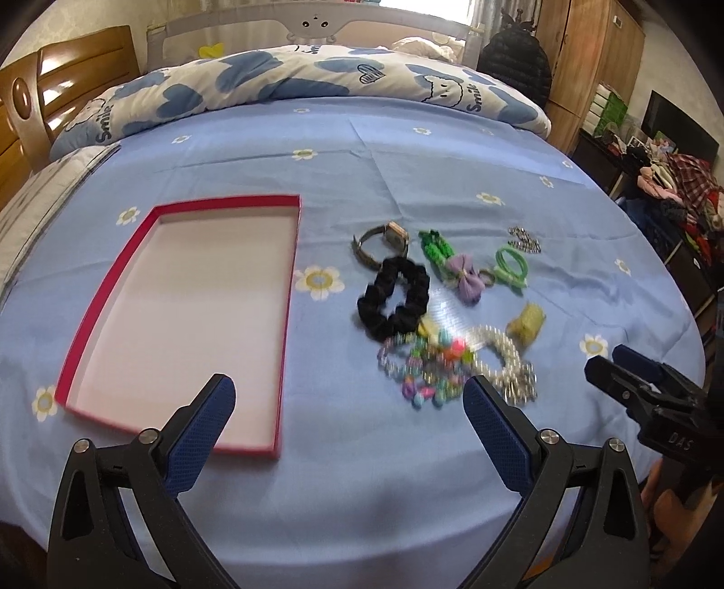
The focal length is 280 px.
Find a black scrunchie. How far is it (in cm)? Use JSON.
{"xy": [406, 317], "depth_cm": 22.6}
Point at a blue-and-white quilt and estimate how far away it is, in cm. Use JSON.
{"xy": [164, 94], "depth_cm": 51.8}
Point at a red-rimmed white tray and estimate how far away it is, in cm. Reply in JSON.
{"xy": [192, 301], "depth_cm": 23.7}
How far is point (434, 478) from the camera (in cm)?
15.4
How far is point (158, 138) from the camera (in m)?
0.510
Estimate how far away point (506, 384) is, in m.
0.200
